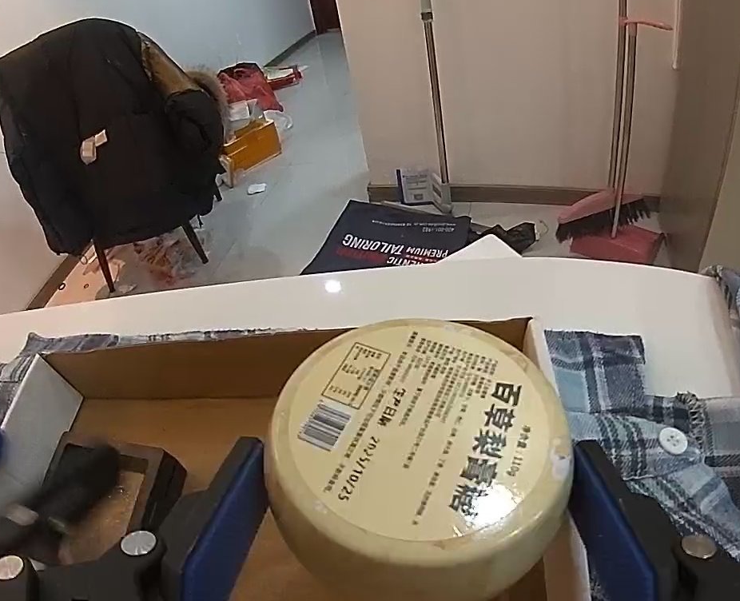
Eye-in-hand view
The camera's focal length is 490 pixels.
Does the surface at (264, 41) appear closer to the camera than the black coat at (104, 142) in this picture? Answer yes or no. -> no
Does the surface at (297, 14) appear closer to the camera than the printed label at (420, 462) in this picture? Answer yes or no. -> no
Does the surface at (478, 143) appear closer to the camera than the surface at (699, 297) in this picture? Answer yes or no. -> no
Does the surface at (157, 404) appear closer to the camera than the surface at (423, 493) in this picture? Answer yes or no. -> no
Kindly provide the distance between the printed label at (420, 462) and the black coat at (104, 142). A rough figure will do. Reply in plain English. -> The distance separating the printed label at (420, 462) and the black coat at (104, 142) is roughly 1.32 m.
What is the depth value of the surface at (533, 123)? A rough figure will do. Reply in plain English. -> The distance from the camera to the surface at (533, 123) is 1.30 m.
